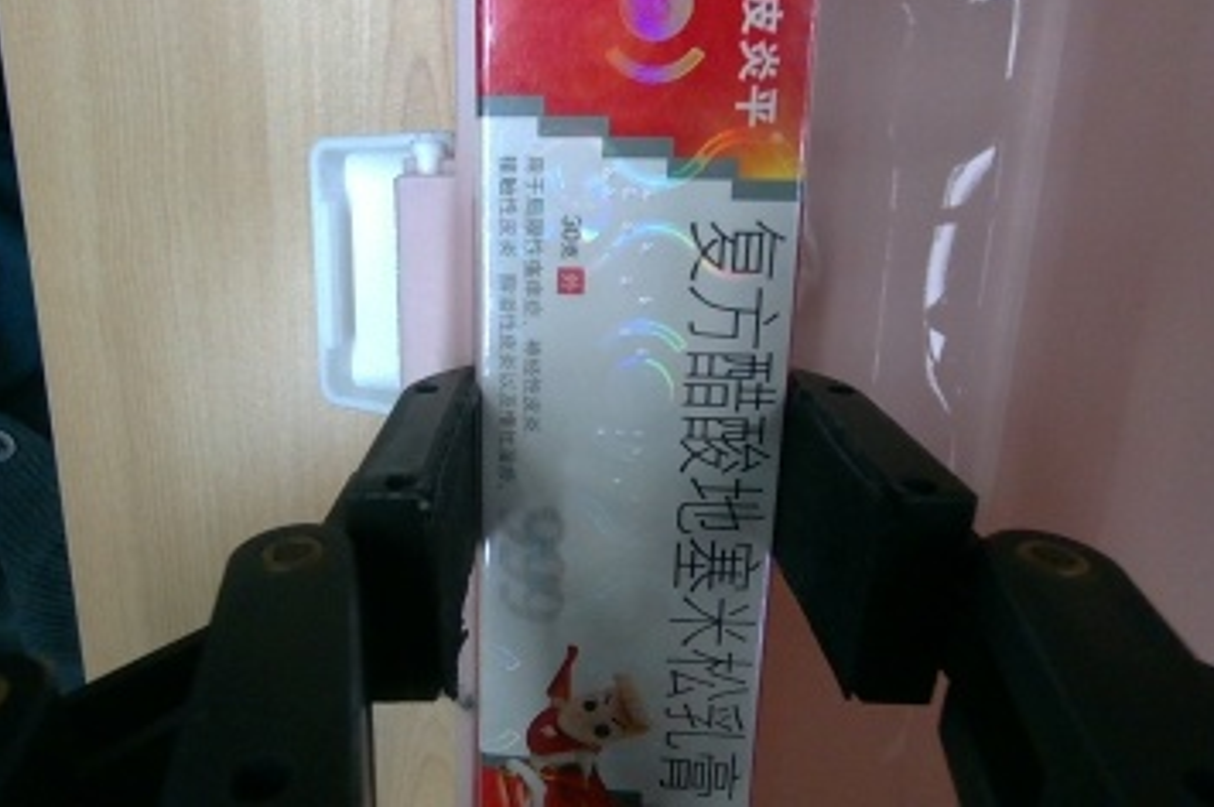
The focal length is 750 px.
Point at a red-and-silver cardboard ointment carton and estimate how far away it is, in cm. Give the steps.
Position in the image: (637, 80)
Edge pixels: (487, 396), (784, 396)
Apparent size = 784 − 487 = 297 px
True size ≈ 3.7 cm
Distance from the camera = focal length × true size / apparent size = 750 × 3.7 / 297 = 9.3 cm
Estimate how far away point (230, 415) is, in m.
0.242
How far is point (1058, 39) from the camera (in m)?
0.205
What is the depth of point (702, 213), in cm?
8.9
